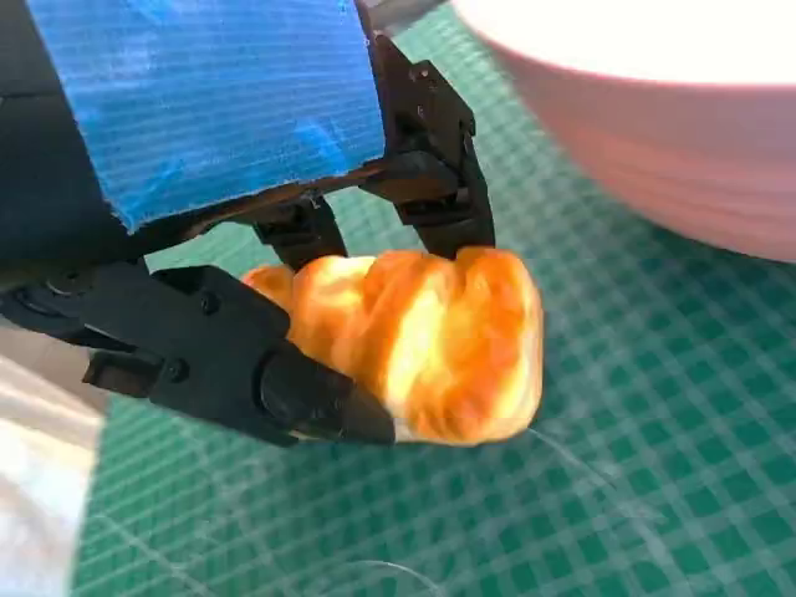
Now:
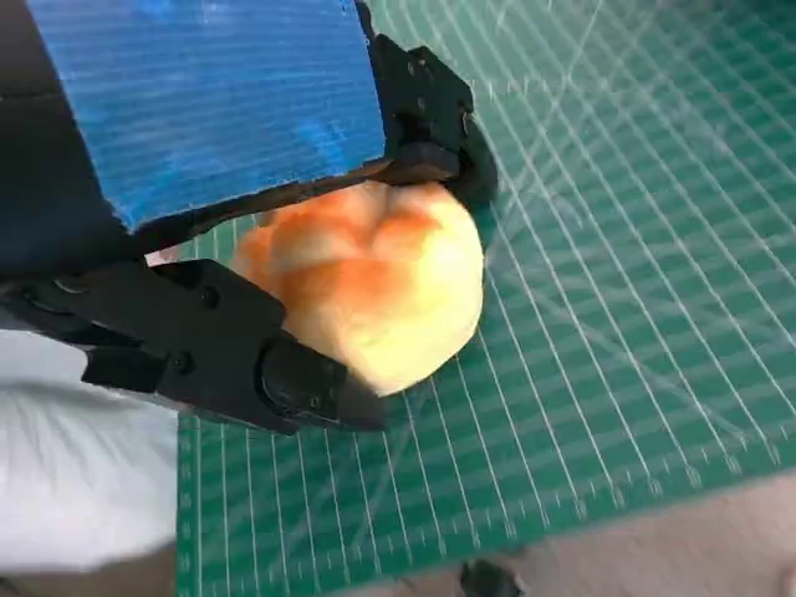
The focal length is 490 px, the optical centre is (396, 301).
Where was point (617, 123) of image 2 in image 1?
[527, 488]
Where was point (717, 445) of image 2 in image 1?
out of view
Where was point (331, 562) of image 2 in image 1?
out of view
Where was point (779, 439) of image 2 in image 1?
out of view
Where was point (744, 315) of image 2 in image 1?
out of view
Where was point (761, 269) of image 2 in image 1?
out of view
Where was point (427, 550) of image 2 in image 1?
out of view
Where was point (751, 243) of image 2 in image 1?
out of view
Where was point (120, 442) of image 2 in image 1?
out of view
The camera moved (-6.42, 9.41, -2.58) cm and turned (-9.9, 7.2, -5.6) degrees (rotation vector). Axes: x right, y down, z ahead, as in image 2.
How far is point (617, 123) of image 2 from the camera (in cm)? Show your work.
Same point in image 1: (527, 488)
Lens distortion: small
Corrected for the turn = (527, 488) rotated by (9.9, -7.2, 5.6) degrees = (445, 401)
Shift in y = 401 - 123 = 278 px
Pixels from centre = 401 - 301 = 100 px
Depth = (focal length * move down - pixels from centre * move ahead) / shift = (490 * 9.41 - 100 * (-2.58)) / 278 = (4610.9 - (-258)) / 278 = 4868.9 / 278 = 17.5 cm
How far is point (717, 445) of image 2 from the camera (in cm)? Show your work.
Same point in image 1: out of view, so can't triangulate
Depth ≈ 12.0 cm
